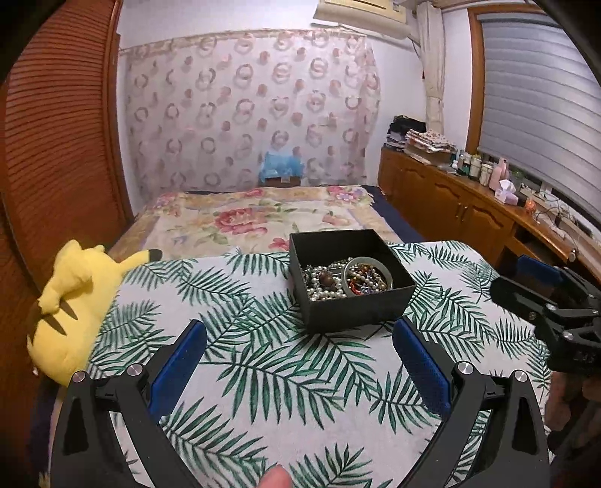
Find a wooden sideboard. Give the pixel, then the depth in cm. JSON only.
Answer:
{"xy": [469, 203], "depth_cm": 113.4}

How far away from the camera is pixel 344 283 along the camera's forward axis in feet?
0.914

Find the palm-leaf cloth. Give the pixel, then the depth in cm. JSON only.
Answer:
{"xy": [263, 375], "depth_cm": 20.7}

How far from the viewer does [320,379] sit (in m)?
0.207

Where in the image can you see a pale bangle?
[370,263]

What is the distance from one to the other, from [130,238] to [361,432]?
3.544 ft

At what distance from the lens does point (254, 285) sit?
0.313 m

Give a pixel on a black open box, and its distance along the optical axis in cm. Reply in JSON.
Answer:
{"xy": [353, 308], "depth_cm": 23.5}

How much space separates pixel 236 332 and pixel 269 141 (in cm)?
195.9

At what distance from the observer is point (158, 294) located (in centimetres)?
28.4

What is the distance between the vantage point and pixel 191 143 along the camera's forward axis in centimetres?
169.0

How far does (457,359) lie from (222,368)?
0.272 meters

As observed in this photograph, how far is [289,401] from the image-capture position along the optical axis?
0.186 m

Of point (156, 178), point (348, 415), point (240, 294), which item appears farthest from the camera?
point (156, 178)

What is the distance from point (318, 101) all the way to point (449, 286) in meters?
1.974

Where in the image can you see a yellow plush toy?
[71,304]

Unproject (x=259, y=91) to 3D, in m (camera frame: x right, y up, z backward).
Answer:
(-0.344, 1.387, -1.578)

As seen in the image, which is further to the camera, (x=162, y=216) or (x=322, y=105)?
(x=322, y=105)

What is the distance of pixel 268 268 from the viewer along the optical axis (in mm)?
346

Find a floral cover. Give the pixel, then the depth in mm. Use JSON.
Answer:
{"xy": [263, 218], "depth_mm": 1118}

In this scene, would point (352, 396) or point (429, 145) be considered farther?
point (429, 145)

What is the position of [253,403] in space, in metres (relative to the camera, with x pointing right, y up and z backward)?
(-0.044, -0.139, -0.182)

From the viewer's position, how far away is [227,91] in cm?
151.1
